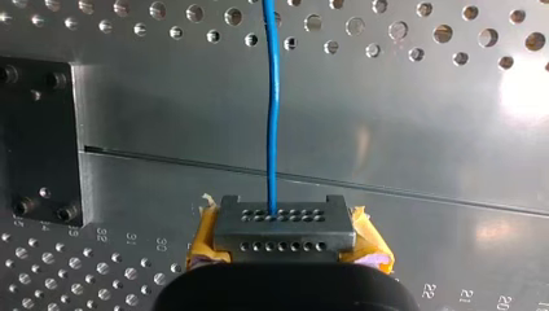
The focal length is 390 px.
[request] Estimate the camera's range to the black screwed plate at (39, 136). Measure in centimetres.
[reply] Roughly 23.0 centimetres.
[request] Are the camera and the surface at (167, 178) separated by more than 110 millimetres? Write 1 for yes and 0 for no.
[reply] 1
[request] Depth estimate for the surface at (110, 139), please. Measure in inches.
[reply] Depth: 8.9 inches.
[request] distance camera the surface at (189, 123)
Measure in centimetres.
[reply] Roughly 21.6 centimetres.
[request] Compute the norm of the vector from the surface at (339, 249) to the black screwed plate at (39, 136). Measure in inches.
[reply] They're about 7.9 inches apart.
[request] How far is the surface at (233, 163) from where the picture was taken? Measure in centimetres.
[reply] Roughly 21.8 centimetres from the viewpoint.
